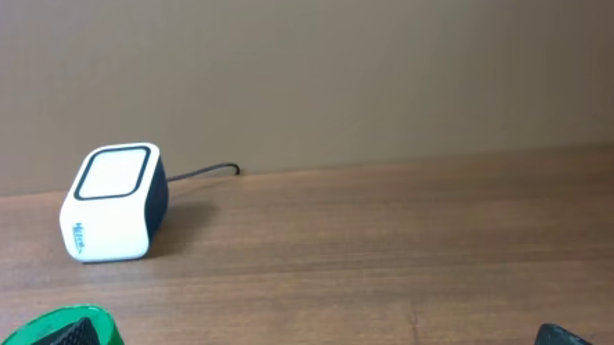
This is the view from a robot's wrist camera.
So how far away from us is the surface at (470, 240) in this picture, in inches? 17.4 in
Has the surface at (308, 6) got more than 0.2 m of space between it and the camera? Yes
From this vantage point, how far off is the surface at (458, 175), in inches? 22.6 in
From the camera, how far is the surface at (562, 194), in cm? 50.4 cm
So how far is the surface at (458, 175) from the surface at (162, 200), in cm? 36.7 cm
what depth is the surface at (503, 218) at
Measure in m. 0.474 m
